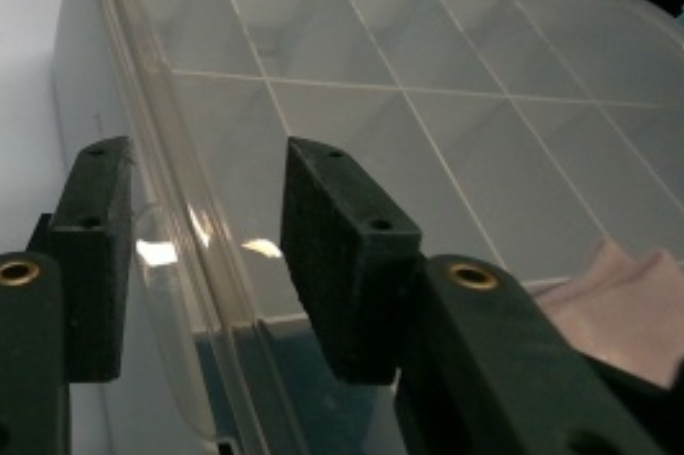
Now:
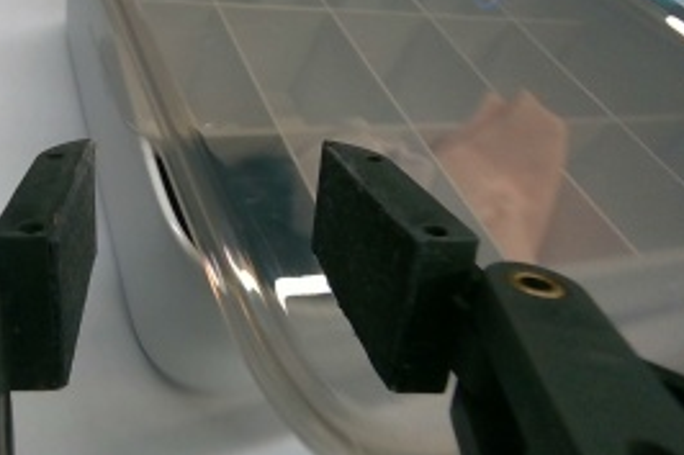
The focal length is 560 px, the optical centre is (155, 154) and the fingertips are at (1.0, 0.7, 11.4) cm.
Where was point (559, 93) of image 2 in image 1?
[653, 210]
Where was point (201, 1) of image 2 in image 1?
[249, 74]
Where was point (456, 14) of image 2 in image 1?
[537, 95]
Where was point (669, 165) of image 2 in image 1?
out of view
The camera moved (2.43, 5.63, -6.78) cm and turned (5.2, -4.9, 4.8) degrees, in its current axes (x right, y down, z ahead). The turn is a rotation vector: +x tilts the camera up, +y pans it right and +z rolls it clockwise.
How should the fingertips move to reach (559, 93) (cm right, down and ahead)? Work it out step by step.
Match in image 1: (653, 210)
Lens distortion: small
With the camera's turn undone = (653, 210) rotated by (-5.2, 4.9, -4.8) degrees = (758, 221)
Shift in x = 758 - 559 = 199 px
Pixels from centre = 758 - 155 = 603 px
Depth = (focal length × move right - pixels from centre × move ahead) / shift = (560 × 2.43 - 603 × (-6.78)) / 199 = (1360.8 - (-4088.34)) / 199 = 5449.14 / 199 = 27.4 cm
Right of the camera ≈ 20.0 cm
Down from the camera ≈ -3.0 cm
From the fingertips = (right, down, depth) - fingertips = (20.0, -3.0, 27.4) - (1.0, 0.7, 11.4) = (19.0, -3.7, 16.0) cm
If I closed now, would that point be between the fingertips? no
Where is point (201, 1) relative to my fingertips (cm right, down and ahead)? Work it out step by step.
Match in image 1: (249, 74)
Lens distortion: small
With the camera's turn undone = (249, 74) rotated by (-5.2, 4.9, -4.8) degrees = (293, 115)
Shift in y = 115 - 1 = 114 px
Pixels from centre = 115 - 154 = -39 px
Depth = (focal length × move down - pixels from centre × move ahead) / shift = (560 × 5.63 - (-39) × (-6.78)) / 114 = (3152.8 - 264.42) / 114 = 2888.38 / 114 = 25.3 cm
Right of the camera = (x - centre x) × depth / focal length = (201 - 155) × 25.3 / 560 = 2.1 cm
Down from the camera = (y - centre y) × depth / focal length = (1 - 154) × 25.3 / 560 = -6.9 cm
From the fingertips = (right, down, depth) - fingertips = (2.1, -6.9, 25.3) - (1.0, 0.7, 11.4) = (1.1, -7.6, 13.9) cm
If I closed now, would that point be between the fingertips? no
